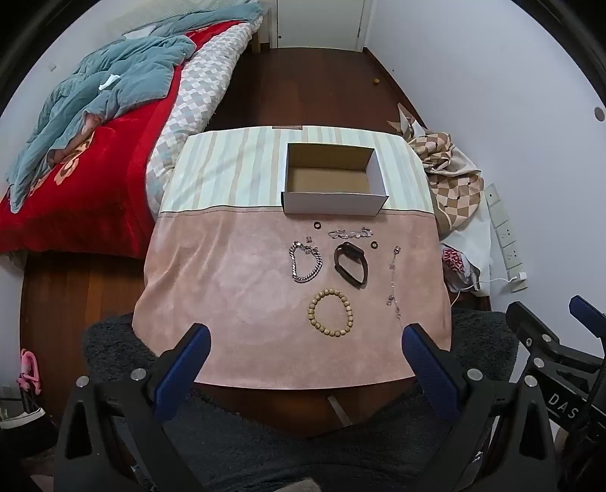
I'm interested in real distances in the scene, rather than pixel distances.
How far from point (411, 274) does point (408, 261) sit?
0.026m

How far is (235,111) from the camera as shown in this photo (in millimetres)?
1142

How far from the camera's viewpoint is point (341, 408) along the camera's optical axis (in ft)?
2.081

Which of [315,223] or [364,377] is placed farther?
[315,223]

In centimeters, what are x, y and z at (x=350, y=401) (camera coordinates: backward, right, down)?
(-65.9, 14.9, 48.4)

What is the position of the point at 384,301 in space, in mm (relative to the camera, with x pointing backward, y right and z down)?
(-368, 133, 74)

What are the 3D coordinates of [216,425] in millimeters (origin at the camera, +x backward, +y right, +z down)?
(-241, -124, 234)

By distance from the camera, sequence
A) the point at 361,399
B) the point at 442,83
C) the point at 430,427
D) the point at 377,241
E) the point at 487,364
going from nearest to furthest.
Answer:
1. the point at 430,427
2. the point at 487,364
3. the point at 377,241
4. the point at 361,399
5. the point at 442,83

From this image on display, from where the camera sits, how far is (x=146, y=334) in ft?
1.048

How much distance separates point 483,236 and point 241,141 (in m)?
0.885

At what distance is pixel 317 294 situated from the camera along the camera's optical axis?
0.364m

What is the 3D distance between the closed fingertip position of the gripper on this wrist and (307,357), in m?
0.235

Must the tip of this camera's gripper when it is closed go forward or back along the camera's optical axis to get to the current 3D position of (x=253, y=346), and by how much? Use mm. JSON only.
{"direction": "forward", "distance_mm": 203}

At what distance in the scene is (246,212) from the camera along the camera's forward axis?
1.347 feet

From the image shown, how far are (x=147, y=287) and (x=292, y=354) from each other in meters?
0.275

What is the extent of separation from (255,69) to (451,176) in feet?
5.372

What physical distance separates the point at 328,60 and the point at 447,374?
2233 millimetres

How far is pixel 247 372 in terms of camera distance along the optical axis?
1.046 feet

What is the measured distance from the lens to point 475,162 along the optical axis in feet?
2.477

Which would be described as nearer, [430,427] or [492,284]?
[430,427]

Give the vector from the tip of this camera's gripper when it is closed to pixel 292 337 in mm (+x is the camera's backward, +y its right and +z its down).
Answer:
(-212, -20, 89)

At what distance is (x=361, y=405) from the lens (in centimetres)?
65.4

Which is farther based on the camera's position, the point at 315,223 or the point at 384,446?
the point at 315,223

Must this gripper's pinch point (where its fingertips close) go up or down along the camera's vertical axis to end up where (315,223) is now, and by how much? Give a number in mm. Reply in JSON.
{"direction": "up", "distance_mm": 94}

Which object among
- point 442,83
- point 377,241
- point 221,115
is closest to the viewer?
point 377,241

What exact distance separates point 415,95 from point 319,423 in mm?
1764

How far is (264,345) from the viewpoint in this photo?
335 mm
